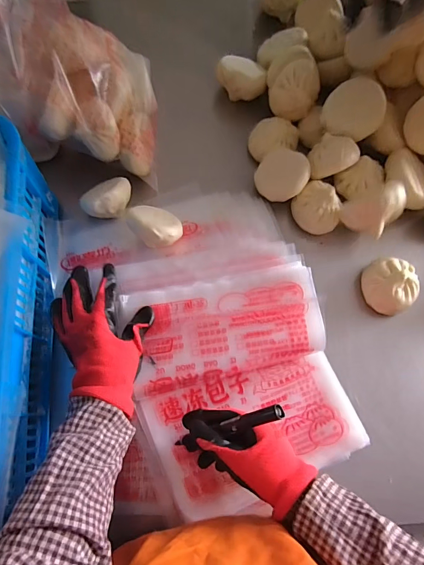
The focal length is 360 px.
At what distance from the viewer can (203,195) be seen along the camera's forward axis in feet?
1.891

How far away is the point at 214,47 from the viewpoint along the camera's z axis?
1.804m

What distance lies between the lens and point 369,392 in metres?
0.483

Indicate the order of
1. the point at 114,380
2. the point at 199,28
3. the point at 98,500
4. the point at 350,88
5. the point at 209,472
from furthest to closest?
the point at 199,28 > the point at 350,88 > the point at 209,472 > the point at 114,380 > the point at 98,500

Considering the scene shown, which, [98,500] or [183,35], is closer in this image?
[98,500]

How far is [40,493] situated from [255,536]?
20.1cm

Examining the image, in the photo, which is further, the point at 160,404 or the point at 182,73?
the point at 182,73

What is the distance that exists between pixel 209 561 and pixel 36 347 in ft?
1.087

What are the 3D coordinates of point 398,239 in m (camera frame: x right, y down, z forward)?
(0.286, -0.060, 0.583)

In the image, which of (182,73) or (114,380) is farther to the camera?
(182,73)

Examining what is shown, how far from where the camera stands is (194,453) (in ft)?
1.417

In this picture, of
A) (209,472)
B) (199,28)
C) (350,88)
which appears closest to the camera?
(209,472)

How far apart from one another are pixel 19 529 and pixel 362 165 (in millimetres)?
601

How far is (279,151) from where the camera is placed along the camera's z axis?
557 millimetres

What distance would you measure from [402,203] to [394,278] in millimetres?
96

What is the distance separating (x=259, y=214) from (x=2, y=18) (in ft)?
1.243

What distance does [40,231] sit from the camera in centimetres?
49.8

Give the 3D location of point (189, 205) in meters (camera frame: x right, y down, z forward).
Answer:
(-0.036, -0.113, 0.571)

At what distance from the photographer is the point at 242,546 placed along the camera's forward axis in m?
0.298

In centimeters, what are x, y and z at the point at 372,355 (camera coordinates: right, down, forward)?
(22.3, 10.5, 50.3)

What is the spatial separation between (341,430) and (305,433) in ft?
0.150

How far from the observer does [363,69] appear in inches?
23.70

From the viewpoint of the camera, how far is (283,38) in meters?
0.649
